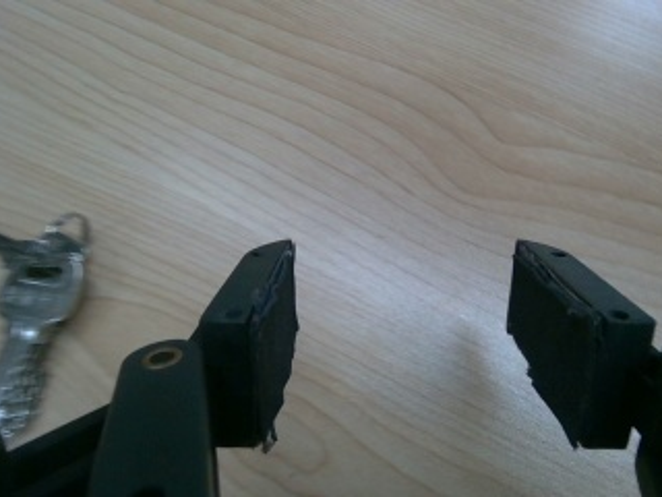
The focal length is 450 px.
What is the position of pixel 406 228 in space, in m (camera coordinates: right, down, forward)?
(0.025, -0.006, 0.147)

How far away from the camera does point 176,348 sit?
0.071m

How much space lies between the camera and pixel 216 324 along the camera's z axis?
0.230 ft

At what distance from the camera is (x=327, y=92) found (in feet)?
0.562

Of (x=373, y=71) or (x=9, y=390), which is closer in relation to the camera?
(x=9, y=390)

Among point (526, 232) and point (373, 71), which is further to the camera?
point (373, 71)

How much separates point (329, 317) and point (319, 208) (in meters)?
0.038

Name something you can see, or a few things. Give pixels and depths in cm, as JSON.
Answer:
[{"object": "keys", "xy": [25, 311], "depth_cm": 13.8}]

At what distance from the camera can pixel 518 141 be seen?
15.4 centimetres

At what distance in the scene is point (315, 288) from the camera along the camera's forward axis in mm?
143

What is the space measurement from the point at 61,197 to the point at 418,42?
14.5cm

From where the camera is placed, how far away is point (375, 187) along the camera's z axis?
15.4 centimetres

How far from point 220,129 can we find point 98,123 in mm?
48

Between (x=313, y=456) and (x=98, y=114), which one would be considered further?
(x=98, y=114)

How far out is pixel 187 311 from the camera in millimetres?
145

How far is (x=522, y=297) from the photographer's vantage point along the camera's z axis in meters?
0.092

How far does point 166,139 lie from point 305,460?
0.121 meters

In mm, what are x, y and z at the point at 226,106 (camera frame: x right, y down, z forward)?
(-39, -54, 174)
